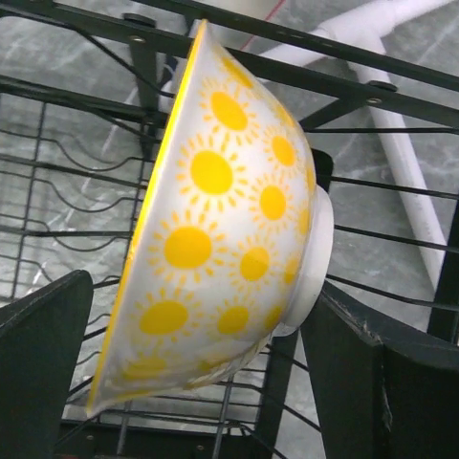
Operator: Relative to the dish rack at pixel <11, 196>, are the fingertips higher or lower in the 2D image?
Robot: lower
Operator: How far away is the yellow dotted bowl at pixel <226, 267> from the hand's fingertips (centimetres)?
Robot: 5 centimetres
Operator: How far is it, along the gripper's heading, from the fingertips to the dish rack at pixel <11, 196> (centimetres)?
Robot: 18 centimetres
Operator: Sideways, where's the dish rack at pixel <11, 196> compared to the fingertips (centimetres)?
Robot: left: 17 centimetres
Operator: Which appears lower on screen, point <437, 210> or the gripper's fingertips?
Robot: the gripper's fingertips
